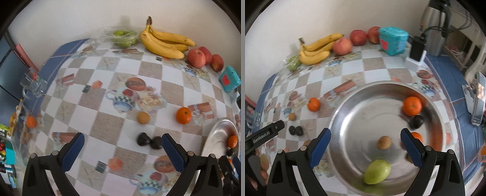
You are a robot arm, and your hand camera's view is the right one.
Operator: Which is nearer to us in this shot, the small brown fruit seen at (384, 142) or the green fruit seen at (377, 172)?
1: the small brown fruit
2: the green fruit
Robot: 2: the green fruit
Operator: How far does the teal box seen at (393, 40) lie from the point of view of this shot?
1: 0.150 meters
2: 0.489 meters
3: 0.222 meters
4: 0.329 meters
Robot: 3: 0.222 meters
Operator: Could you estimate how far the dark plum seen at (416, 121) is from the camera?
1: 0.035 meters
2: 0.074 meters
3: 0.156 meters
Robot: 3: 0.156 meters
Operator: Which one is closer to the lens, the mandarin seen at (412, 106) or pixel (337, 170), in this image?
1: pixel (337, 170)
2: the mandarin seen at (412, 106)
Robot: 1: pixel (337, 170)
